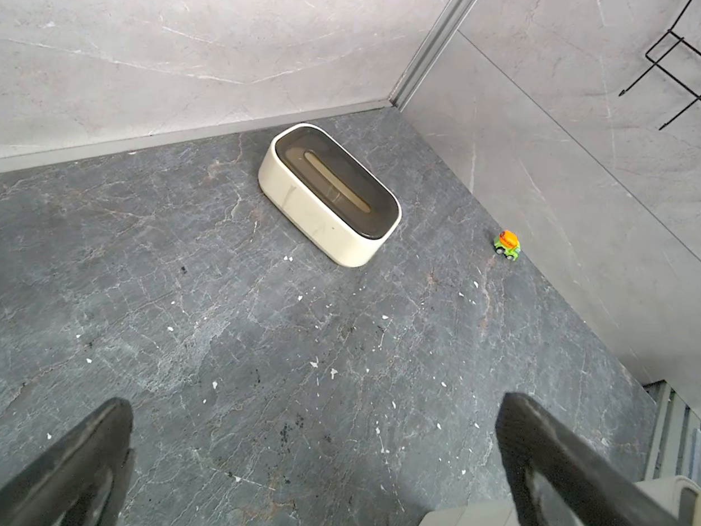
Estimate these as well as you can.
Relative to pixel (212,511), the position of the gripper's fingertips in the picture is higher.
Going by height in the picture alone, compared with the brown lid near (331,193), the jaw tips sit lower.
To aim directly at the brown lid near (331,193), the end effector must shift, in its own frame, down.
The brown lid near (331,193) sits 412 millimeters from the gripper's fingertips.
